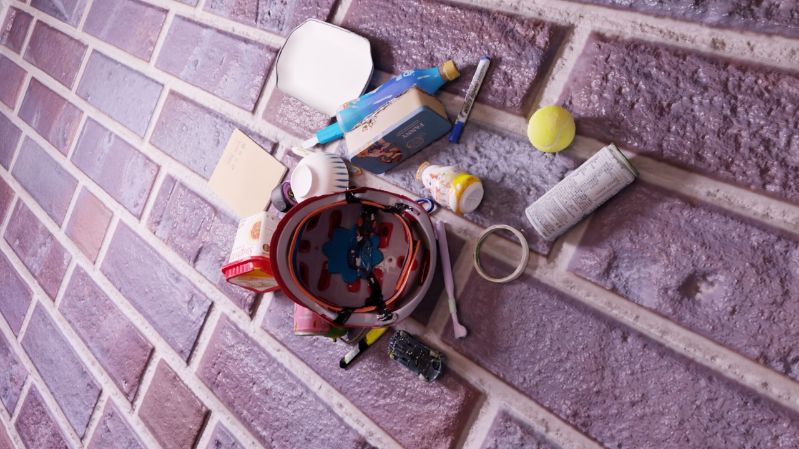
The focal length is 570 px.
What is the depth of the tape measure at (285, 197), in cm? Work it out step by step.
Endpoints: (277, 185), (287, 211)
Actual span ≈ 5.4 cm
Span in pixels = √((287 − 277)² + (211 − 185)²) = 28 px
Depth = focal length × actual span ÷ span in pixels = 570 × 5.4 ÷ 28 = 109.9 cm
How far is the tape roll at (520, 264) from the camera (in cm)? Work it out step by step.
Endpoints: (501, 224), (501, 283)
Actual span ≈ 8.8 cm
Span in pixels = 283 − 224 = 59 px
Depth = focal length × actual span ÷ span in pixels = 570 × 8.8 ÷ 59 = 85.0 cm
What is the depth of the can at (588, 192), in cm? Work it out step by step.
Endpoints: (532, 226), (626, 157)
Actual span ≈ 15.6 cm
Span in pixels = √((626 − 532)² + (226 − 157)²) = 117 px
Depth = focal length × actual span ÷ span in pixels = 570 × 15.6 ÷ 117 = 76.0 cm
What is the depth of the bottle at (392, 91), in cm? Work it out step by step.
Endpoints: (337, 120), (456, 67)
Actual span ≈ 22.2 cm
Span in pixels = √((456 − 337)² + (120 − 67)²) = 130 px
Depth = focal length × actual span ÷ span in pixels = 570 × 22.2 ÷ 130 = 97.3 cm
